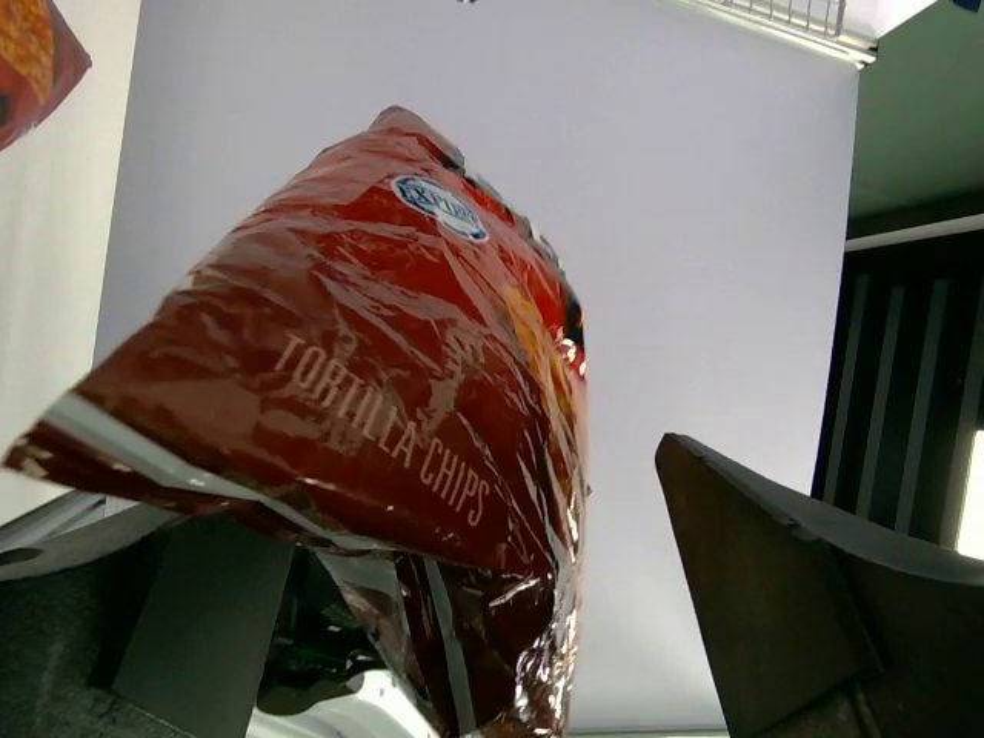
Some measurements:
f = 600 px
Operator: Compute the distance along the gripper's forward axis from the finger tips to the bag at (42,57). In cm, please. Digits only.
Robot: 22.5
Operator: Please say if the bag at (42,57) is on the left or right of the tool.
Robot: left
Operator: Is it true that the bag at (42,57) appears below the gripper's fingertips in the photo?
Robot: no
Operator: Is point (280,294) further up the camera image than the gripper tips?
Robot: yes
